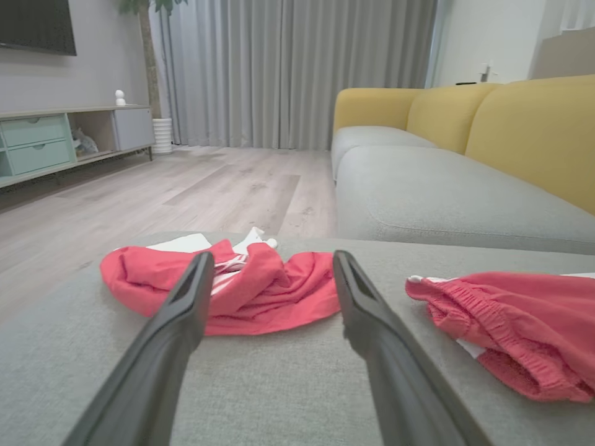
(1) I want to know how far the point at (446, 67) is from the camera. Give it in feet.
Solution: Roughly 9.2 feet.
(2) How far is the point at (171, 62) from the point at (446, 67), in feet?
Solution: Around 9.7 feet.
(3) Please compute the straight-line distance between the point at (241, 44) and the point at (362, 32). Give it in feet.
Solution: Approximately 4.3 feet.
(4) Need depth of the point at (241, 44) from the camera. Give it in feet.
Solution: The depth is 11.2 feet.
